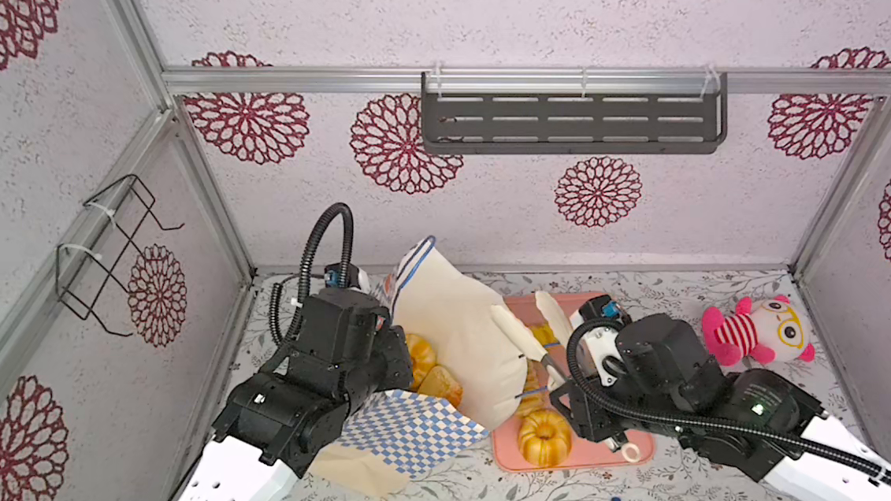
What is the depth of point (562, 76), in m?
0.94
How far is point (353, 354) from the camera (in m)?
0.54
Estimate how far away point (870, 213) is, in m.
1.06
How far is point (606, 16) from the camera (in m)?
0.89
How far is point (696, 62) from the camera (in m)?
0.95
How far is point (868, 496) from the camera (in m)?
0.44
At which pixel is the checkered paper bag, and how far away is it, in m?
(386, 439), 0.807 m
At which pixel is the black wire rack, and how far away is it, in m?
(93, 280), 0.774 m
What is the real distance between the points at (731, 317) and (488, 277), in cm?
48.4
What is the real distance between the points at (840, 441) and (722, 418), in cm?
9.0
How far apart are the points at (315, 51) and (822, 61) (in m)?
0.82
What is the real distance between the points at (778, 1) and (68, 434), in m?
1.17
